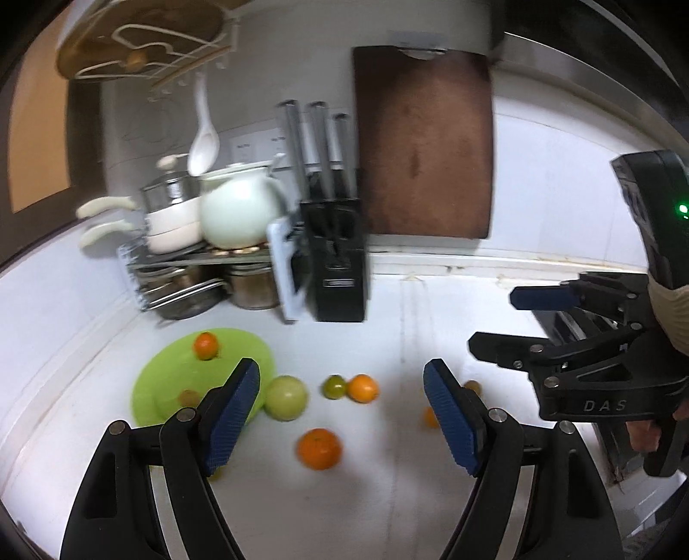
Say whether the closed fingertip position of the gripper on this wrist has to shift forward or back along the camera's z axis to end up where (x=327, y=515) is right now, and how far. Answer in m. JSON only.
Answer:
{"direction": "forward", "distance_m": 0.038}

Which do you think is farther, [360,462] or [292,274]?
[292,274]

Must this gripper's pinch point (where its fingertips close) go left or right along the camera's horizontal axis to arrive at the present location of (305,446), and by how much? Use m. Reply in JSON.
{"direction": "left", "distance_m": 0.032}

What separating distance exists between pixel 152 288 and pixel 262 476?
1.298 ft

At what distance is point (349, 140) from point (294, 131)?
0.065 meters

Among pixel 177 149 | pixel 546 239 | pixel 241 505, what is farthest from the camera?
pixel 546 239

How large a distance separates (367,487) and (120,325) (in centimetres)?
56.9

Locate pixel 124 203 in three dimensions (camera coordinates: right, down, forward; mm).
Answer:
(-405, -166, 351)

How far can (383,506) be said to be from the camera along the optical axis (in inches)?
6.83

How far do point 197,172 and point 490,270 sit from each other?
0.624 m

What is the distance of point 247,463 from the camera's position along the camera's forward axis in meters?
0.216

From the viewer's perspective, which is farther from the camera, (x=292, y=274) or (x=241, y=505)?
(x=292, y=274)

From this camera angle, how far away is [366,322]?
42.3 cm

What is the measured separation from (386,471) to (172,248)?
480 mm

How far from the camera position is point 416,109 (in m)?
0.379

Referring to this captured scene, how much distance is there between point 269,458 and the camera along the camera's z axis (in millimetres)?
223

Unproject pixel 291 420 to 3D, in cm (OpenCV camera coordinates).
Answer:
(-5.5, 14.2, 26.6)

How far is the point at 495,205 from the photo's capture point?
1.519 feet

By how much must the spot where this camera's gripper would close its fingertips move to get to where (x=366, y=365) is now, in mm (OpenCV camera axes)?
(33, 61, 209)

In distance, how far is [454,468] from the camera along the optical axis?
196 millimetres

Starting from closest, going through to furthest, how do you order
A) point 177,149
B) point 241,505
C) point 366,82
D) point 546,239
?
point 241,505 < point 366,82 < point 177,149 < point 546,239

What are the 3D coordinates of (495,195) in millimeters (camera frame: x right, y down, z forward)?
(315, -200, 452)

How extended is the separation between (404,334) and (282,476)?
0.261 metres

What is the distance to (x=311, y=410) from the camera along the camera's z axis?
0.915 feet

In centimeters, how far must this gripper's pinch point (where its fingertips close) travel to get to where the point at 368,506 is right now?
16.0

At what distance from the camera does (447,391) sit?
0.283ft

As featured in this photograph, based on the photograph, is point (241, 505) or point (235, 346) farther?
point (235, 346)
